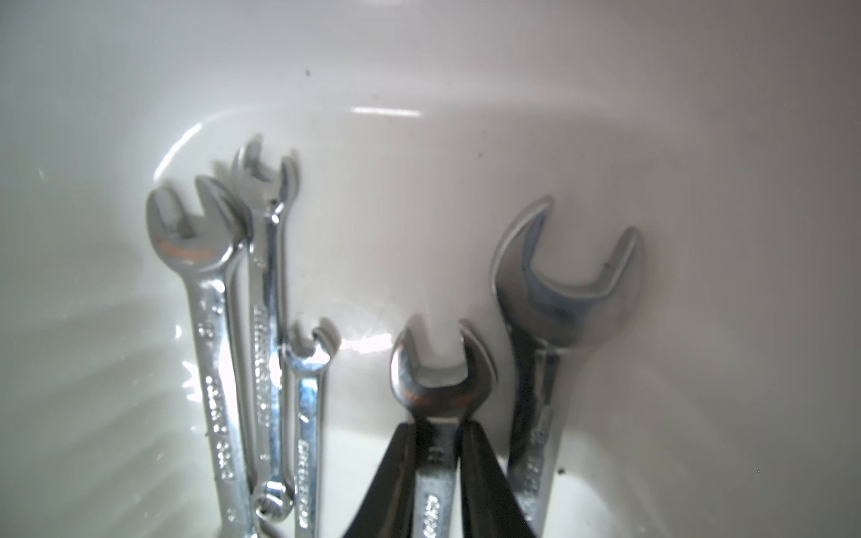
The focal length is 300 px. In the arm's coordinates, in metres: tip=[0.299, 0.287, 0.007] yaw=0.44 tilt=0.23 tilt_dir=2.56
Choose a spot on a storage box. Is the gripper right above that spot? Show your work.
Storage box: pixel (465, 70)
Where the gripper would land: (432, 440)
Gap right in the picture ≈ 0.008 m
Gap up in the picture ≈ 0.096 m
Picture right, in the arm's axes = (cos(yaw), sin(yaw)) = (cos(0.44), sin(0.44)) = (0.905, 0.426)
Picture up, in the arm's axes = (-sin(yaw), cos(yaw)) = (-0.426, 0.905)
Move = gap right × picture right + gap up × picture up = 0.008 × (0.905, 0.426) + 0.096 × (-0.426, 0.905) = (-0.034, 0.090) m
Target = tip + move = (0.299, 0.287) + (-0.034, 0.090) = (0.265, 0.377) m
Distance to move = √((-0.034)² + 0.090²) = 0.096 m
Lined up (within 0.02 m)? 0.096 ≥ 0.02, so no
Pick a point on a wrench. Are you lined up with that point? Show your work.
Wrench: pixel (440, 373)
Where the gripper would land: (432, 440)
Gap right in the picture ≈ 0.002 m
Gap up in the picture ≈ 0.026 m
Picture right, in the arm's axes = (cos(yaw), sin(yaw)) = (cos(0.44), sin(0.44)) = (0.905, 0.426)
Picture up, in the arm's axes = (-sin(yaw), cos(yaw)) = (-0.426, 0.905)
Move = gap right × picture right + gap up × picture up = 0.002 × (0.905, 0.426) + 0.026 × (-0.426, 0.905) = (-0.009, 0.024) m
Target = tip + move = (0.299, 0.287) + (-0.009, 0.024) = (0.290, 0.311) m
Distance to move = √((-0.009)² + 0.024²) = 0.026 m
Lined up (within 0.02 m)? 0.026 ≥ 0.02, so no
